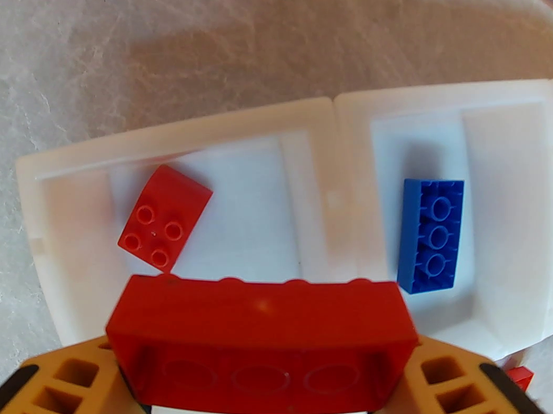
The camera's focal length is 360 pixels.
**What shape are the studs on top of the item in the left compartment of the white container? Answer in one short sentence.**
The studs are round.

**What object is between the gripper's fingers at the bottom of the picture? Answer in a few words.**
a red toy brick

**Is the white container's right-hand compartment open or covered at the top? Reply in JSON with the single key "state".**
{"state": "open"}

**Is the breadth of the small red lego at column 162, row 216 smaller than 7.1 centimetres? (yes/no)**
Yes

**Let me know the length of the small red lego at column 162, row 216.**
5.1 centimetres

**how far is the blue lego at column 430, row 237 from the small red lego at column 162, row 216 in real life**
14.4 centimetres

